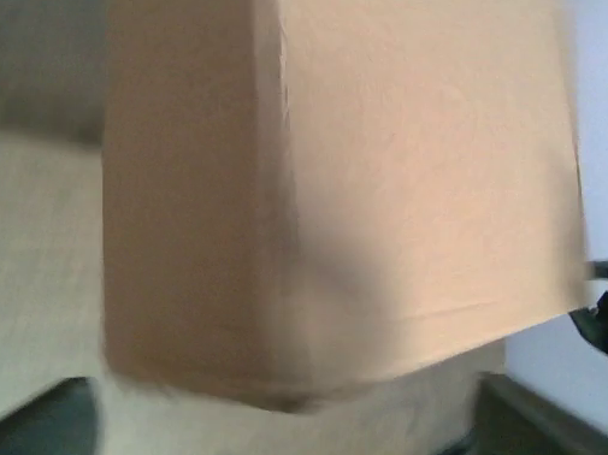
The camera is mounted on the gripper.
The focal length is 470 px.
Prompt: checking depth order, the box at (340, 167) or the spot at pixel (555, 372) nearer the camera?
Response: box at (340, 167)

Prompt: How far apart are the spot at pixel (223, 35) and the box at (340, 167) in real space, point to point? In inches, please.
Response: 1.6

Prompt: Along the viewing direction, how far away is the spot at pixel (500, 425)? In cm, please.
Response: 8.3

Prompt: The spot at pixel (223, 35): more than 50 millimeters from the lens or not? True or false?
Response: True

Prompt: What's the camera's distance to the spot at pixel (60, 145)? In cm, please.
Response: 24.0

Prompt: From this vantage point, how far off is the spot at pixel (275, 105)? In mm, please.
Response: 100

